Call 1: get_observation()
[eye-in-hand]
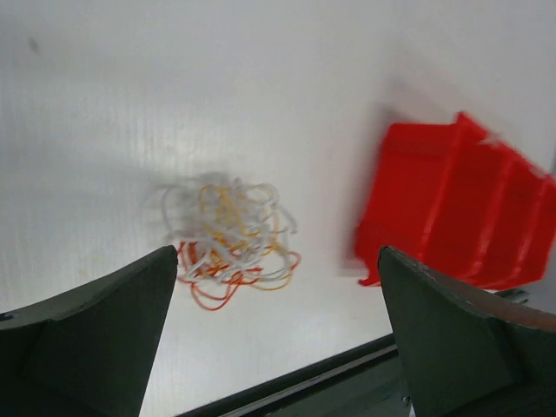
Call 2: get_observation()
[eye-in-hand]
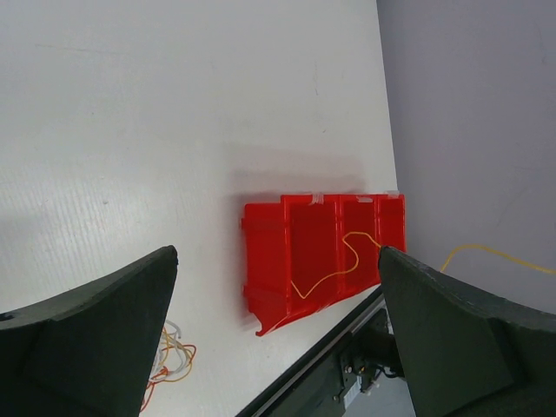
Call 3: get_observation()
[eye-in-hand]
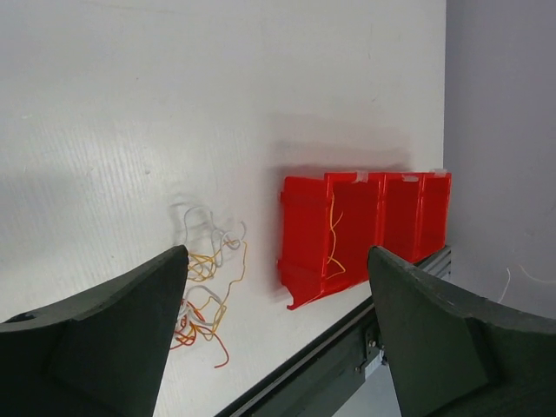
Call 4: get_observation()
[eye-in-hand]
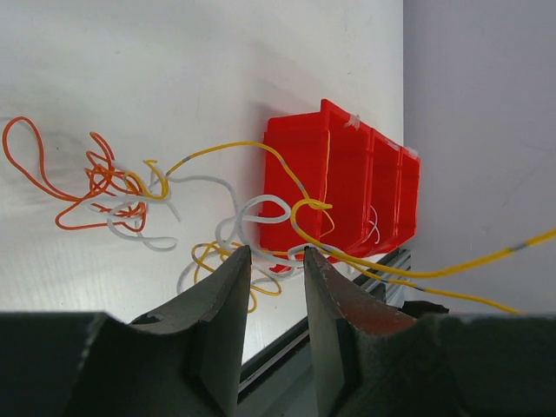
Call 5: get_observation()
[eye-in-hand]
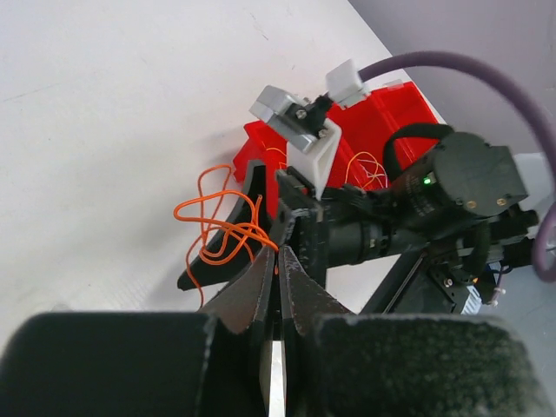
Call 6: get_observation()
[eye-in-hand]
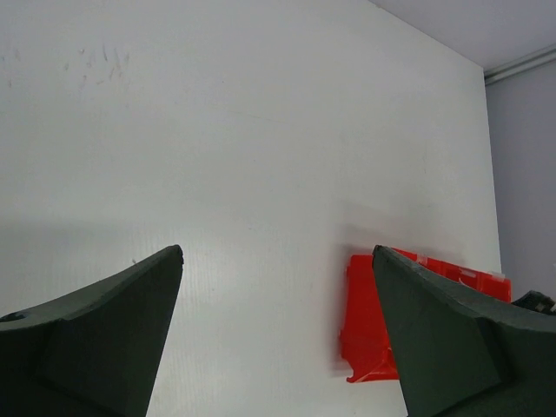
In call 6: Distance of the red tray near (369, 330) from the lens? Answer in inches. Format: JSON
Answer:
{"answer_in": 17.3}
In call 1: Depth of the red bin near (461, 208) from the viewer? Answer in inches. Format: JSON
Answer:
{"answer_in": 15.3}
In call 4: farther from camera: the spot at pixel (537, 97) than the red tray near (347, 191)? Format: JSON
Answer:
{"answer": true}
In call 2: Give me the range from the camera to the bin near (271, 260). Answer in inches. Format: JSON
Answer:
{"answer_in": 16.6}
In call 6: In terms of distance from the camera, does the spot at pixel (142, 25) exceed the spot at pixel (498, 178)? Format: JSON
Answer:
{"answer": false}
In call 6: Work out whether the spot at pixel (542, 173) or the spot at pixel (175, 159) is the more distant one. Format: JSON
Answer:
{"answer": "spot at pixel (542, 173)"}
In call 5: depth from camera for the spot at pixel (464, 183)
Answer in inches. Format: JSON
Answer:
{"answer_in": 7.8}
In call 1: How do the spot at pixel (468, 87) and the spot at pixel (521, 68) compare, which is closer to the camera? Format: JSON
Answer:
{"answer": "spot at pixel (468, 87)"}
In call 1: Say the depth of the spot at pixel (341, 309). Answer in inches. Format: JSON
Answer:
{"answer_in": 14.9}
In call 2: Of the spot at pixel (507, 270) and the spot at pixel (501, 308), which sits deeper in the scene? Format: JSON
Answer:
{"answer": "spot at pixel (507, 270)"}
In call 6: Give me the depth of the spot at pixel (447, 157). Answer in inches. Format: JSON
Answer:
{"answer_in": 27.2}
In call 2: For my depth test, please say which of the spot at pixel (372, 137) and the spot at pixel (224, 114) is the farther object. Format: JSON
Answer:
{"answer": "spot at pixel (372, 137)"}
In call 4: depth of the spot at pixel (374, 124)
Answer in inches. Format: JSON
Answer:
{"answer_in": 25.3}
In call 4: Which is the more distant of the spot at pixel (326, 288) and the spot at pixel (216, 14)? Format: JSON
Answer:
{"answer": "spot at pixel (216, 14)"}
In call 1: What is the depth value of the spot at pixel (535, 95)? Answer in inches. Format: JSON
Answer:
{"answer_in": 21.0}
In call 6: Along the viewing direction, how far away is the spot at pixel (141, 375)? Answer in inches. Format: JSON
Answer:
{"answer_in": 4.2}
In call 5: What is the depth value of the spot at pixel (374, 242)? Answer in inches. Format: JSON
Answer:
{"answer_in": 9.9}
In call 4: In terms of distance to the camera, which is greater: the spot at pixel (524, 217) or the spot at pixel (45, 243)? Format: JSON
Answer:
{"answer": "spot at pixel (524, 217)"}
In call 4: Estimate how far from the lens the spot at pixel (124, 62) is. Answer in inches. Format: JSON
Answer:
{"answer_in": 9.7}
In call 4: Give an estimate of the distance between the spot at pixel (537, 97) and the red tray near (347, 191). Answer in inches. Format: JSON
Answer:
{"answer_in": 20.9}
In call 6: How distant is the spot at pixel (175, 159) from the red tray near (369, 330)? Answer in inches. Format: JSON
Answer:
{"answer_in": 12.5}
